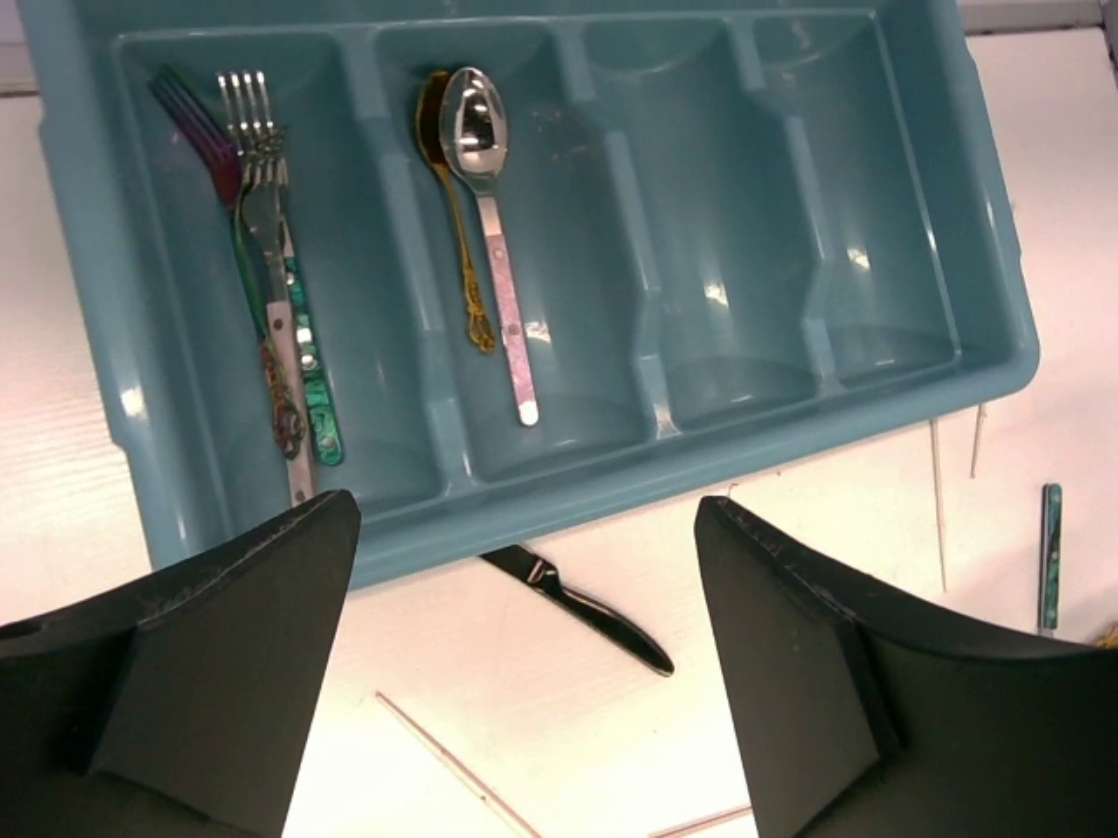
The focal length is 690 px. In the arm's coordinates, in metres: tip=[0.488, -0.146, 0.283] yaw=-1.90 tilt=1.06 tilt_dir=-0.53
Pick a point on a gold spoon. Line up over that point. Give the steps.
Gold spoon: at (428, 105)
Where the gripper would land: (408, 516)
Gap right in the picture ≈ 0.006 m
Gap up in the picture ≈ 0.232 m
Picture right, in the arm's axes = (cos(yaw), sin(yaw)) = (cos(-1.90), sin(-1.90)) = (-0.323, -0.946)
Picture up, in the arm's axes = (-sin(yaw), cos(yaw)) = (0.946, -0.323)
Move = gap right × picture right + gap up × picture up = 0.006 × (-0.323, -0.946) + 0.232 × (0.946, -0.323) = (0.218, -0.081) m
Goal = tip + move = (0.488, -0.146) + (0.218, -0.081) = (0.706, -0.227) m
Distance to move = √(0.218² + (-0.081)²) = 0.233 m
Lined up already (within 0.02 m)? 0.233 ≥ 0.02, so no
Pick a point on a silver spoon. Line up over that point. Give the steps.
Silver spoon: at (472, 117)
Where the gripper would land: (408, 516)
Gap right in the picture ≈ 0.032 m
Gap up in the picture ≈ 0.228 m
Picture right, in the arm's axes = (cos(yaw), sin(yaw)) = (cos(-1.90), sin(-1.90)) = (-0.323, -0.946)
Picture up, in the arm's axes = (-sin(yaw), cos(yaw)) = (0.946, -0.323)
Move = gap right × picture right + gap up × picture up = 0.032 × (-0.323, -0.946) + 0.228 × (0.946, -0.323) = (0.205, -0.104) m
Goal = tip + move = (0.488, -0.146) + (0.205, -0.104) = (0.693, -0.250) m
Distance to move = √(0.205² + (-0.104)²) = 0.230 m
Lined up already (within 0.02 m)? 0.230 ≥ 0.02, so no
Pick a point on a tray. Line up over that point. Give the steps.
Tray: at (759, 222)
Where the gripper would land: (408, 516)
Gap right in the picture ≈ 0.217 m
Gap up in the picture ≈ 0.189 m
Picture right, in the arm's axes = (cos(yaw), sin(yaw)) = (cos(-1.90), sin(-1.90)) = (-0.323, -0.946)
Picture up, in the arm's axes = (-sin(yaw), cos(yaw)) = (0.946, -0.323)
Move = gap right × picture right + gap up × picture up = 0.217 × (-0.323, -0.946) + 0.189 × (0.946, -0.323) = (0.109, -0.266) m
Goal = tip + move = (0.488, -0.146) + (0.109, -0.266) = (0.597, -0.412) m
Distance to move = √(0.109² + (-0.266)²) = 0.287 m
Lined up already (within 0.02 m)? 0.287 ≥ 0.02, so no
